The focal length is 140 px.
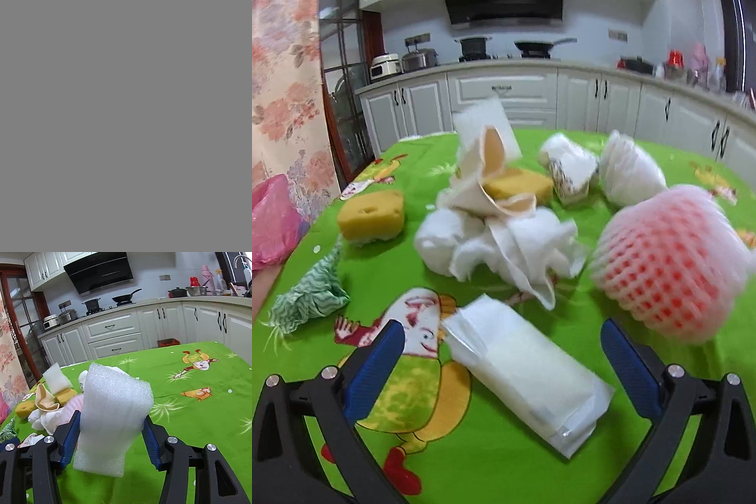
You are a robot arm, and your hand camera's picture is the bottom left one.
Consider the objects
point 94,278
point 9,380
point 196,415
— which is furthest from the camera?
point 94,278

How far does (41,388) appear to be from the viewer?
247mm

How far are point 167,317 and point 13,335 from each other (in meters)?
2.16

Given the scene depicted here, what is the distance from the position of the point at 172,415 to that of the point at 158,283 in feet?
7.23

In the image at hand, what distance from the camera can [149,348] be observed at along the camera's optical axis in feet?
5.75

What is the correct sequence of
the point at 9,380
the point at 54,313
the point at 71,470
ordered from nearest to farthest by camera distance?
the point at 71,470, the point at 9,380, the point at 54,313

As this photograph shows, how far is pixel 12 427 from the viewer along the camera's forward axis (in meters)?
0.25

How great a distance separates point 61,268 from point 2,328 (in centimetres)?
156.6

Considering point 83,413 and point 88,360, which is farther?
point 88,360

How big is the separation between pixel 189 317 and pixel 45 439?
1.65 m

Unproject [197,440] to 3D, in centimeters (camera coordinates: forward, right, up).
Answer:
(17.4, 11.4, -9.4)

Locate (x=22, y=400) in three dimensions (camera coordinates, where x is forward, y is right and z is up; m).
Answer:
(0.411, -0.392, -0.084)

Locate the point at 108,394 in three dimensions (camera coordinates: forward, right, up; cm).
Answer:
(10.7, -1.4, -1.3)

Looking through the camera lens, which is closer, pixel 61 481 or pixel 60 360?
pixel 61 481

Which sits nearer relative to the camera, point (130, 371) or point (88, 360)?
point (130, 371)

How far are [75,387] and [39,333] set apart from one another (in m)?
2.26

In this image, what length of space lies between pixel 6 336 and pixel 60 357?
1.39 m

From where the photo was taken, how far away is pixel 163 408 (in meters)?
0.25

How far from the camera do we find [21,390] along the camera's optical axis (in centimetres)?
68.5

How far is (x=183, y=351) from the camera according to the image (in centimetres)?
45.2

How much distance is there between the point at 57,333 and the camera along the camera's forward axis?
1734 millimetres

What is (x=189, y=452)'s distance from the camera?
72mm

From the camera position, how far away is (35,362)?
190.2cm
